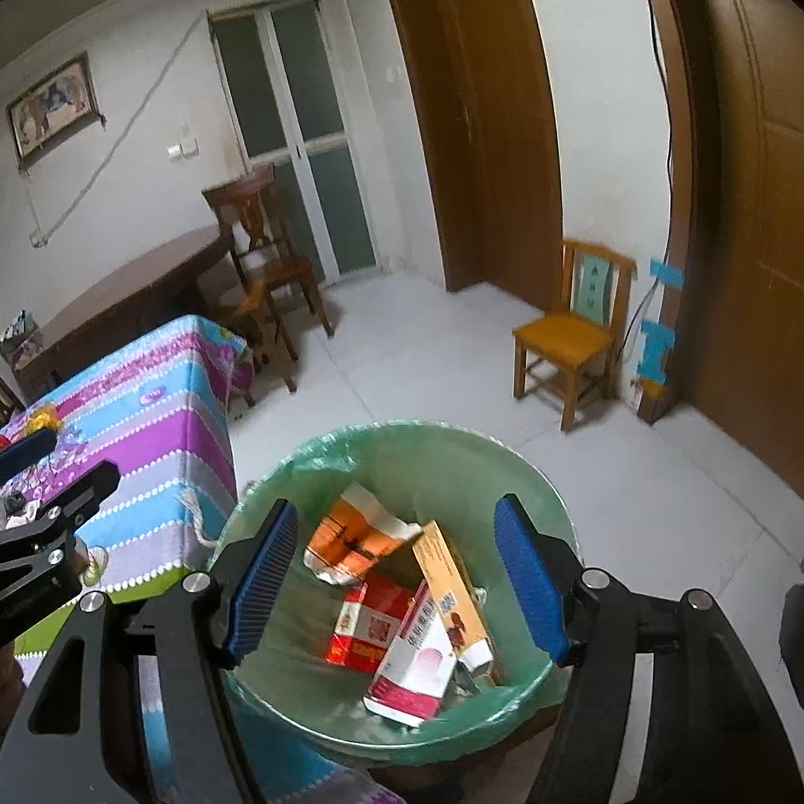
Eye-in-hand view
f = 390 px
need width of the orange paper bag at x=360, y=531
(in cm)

6.0 centimeters

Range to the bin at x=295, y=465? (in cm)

29.4 centimeters

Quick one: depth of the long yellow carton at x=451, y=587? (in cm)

25.9 centimeters

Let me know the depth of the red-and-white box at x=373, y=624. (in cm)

27.7 centimeters

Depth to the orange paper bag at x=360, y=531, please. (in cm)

31.0 centimeters

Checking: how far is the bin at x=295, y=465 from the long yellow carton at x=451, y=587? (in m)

0.152 meters

